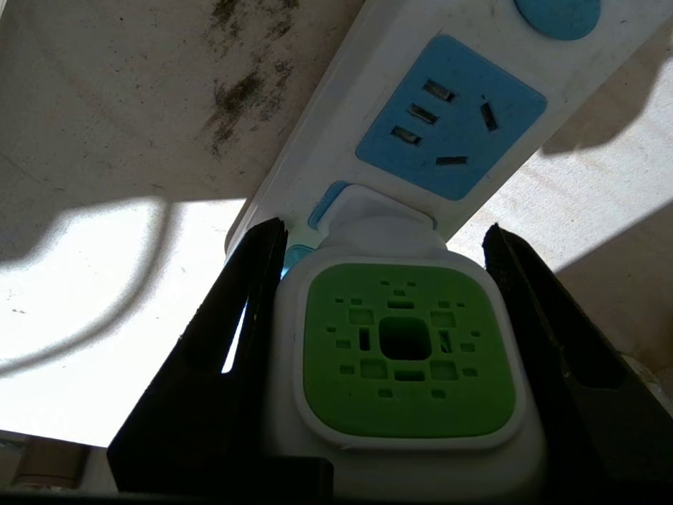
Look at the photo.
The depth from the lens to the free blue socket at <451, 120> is 117 millimetres.
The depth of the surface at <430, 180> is 125 millimetres.
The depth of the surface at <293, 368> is 78 millimetres.
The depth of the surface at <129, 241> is 168 millimetres.
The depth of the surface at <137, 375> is 232 millimetres.
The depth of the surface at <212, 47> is 123 millimetres.
